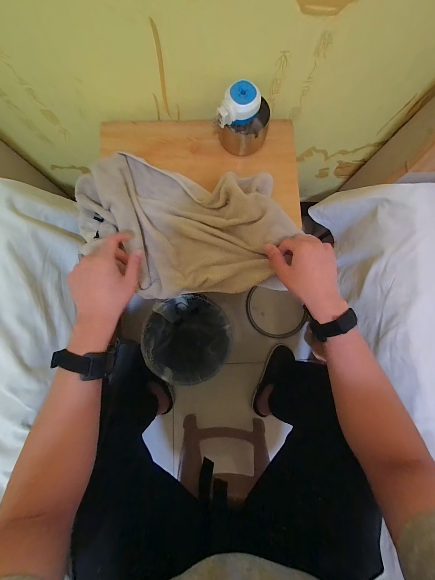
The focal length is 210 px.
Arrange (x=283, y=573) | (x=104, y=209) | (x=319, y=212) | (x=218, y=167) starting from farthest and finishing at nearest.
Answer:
(x=319, y=212) → (x=218, y=167) → (x=104, y=209) → (x=283, y=573)

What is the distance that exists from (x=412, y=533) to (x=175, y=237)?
47.8cm

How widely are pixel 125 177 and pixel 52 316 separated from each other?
0.334 metres

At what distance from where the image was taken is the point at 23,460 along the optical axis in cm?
24.8

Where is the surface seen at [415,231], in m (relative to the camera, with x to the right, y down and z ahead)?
(0.392, -0.115, 0.416)

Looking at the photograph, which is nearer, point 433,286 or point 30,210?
point 433,286

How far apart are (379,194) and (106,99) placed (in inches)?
23.57

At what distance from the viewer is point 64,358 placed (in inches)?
11.15

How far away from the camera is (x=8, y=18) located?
30.1cm

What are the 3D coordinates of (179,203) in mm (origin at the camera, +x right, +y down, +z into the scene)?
(-73, -168, 409)

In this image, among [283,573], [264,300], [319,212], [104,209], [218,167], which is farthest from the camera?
[264,300]

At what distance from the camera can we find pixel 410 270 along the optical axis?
0.423m

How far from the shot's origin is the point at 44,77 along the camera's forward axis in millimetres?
374

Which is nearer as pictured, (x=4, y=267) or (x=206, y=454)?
(x=4, y=267)

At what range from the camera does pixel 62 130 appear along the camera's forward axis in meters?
0.474

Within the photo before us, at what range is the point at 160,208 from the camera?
1.331 ft

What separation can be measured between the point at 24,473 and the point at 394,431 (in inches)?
17.84

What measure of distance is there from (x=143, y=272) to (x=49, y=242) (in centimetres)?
26.2

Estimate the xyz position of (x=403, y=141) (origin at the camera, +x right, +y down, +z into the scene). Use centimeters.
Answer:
(42.5, -33.9, 48.2)

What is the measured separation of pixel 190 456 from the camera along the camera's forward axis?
0.636m

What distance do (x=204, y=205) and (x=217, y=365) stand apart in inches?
16.32

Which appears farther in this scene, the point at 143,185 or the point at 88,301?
the point at 143,185

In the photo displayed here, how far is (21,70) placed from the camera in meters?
0.361
